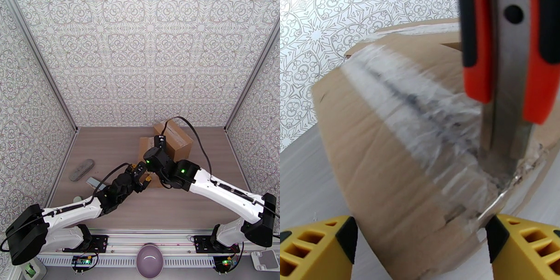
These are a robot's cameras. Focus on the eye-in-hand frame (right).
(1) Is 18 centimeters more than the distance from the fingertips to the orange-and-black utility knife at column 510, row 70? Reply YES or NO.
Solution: YES
